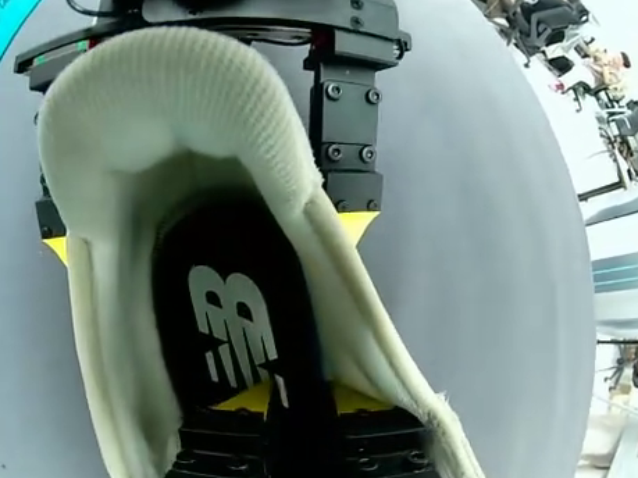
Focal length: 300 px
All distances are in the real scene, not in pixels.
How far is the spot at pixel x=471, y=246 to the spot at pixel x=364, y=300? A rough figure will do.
Approximately 6 inches.
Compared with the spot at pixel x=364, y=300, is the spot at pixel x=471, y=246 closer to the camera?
No.
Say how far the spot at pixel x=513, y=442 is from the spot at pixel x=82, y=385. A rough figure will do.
Approximately 13 inches.
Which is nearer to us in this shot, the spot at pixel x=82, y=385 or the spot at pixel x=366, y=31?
The spot at pixel x=366, y=31.
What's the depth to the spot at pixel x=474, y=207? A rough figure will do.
Approximately 8 inches.
